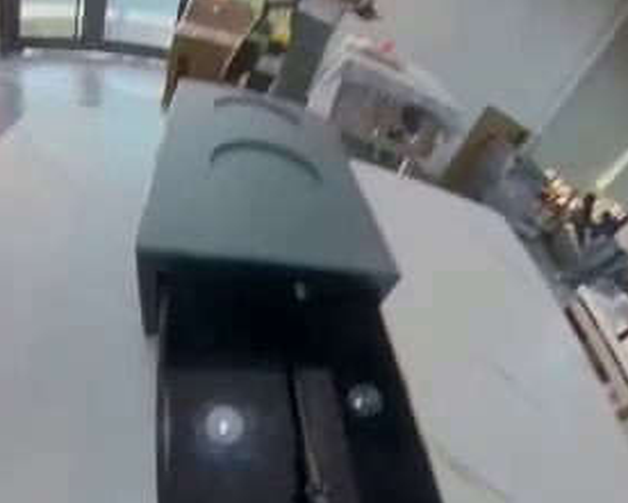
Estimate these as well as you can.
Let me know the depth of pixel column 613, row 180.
414.6cm
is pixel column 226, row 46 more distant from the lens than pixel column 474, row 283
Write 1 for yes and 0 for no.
1
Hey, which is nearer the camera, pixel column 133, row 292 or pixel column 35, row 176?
pixel column 133, row 292
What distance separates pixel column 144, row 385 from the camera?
18.7cm
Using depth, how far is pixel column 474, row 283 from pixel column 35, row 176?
47.5cm
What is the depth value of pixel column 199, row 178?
21.8cm
